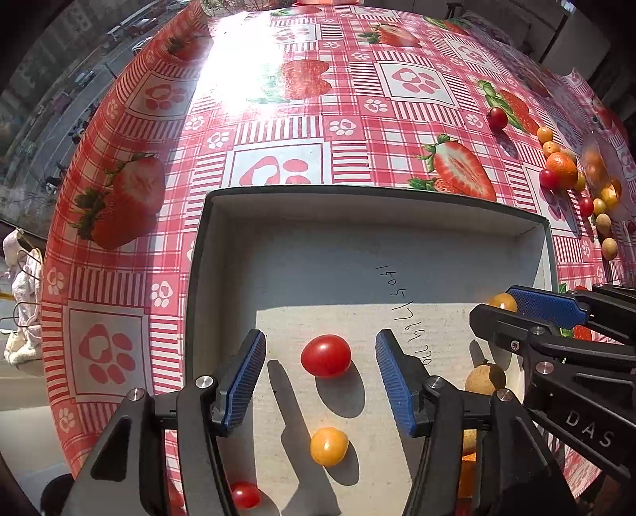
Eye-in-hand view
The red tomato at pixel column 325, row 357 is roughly 2.4 centimetres across.
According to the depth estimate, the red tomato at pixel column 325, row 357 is 10.8 centimetres from the camera.
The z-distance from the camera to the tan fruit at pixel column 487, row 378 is 10.1 centimetres.
